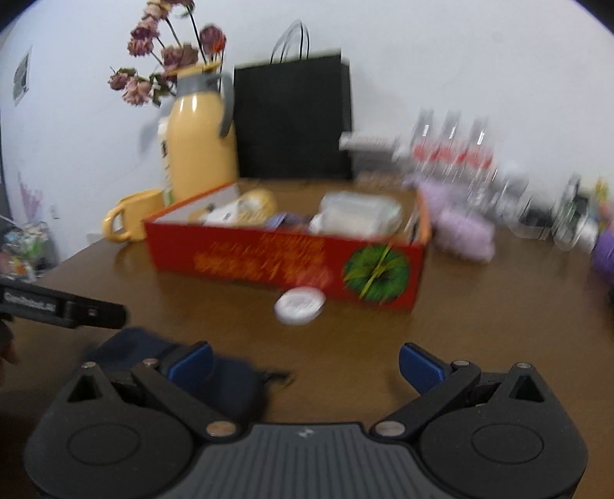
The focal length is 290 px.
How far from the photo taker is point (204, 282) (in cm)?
31.3

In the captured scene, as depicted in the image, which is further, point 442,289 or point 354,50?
point 354,50

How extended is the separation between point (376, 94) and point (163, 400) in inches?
26.83

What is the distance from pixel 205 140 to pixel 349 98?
1.009ft

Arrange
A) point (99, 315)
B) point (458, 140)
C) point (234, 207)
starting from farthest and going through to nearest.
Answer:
point (458, 140)
point (234, 207)
point (99, 315)

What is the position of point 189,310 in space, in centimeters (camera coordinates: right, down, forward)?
(-11.7, 5.9, 26.4)

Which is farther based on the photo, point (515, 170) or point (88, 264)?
point (515, 170)

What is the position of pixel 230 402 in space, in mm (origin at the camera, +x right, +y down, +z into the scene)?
(-43, 85, 141)

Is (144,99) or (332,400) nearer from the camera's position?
(332,400)

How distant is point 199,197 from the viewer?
0.43 metres

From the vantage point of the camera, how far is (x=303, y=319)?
0.805ft

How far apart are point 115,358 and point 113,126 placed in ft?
3.44

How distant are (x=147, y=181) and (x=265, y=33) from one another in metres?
0.62

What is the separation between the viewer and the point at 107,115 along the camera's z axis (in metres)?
0.82

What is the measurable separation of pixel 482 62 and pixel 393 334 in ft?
2.12

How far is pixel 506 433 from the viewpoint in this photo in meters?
0.04

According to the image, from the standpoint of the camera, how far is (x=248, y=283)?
30.3 cm

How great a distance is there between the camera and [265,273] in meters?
0.29

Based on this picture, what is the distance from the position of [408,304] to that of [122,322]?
239 mm

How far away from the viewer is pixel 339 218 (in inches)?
14.97

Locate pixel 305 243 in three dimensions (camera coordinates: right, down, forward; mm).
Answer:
(-2, -5, 255)

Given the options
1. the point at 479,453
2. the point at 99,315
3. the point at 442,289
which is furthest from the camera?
the point at 442,289

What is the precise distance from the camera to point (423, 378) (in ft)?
0.34
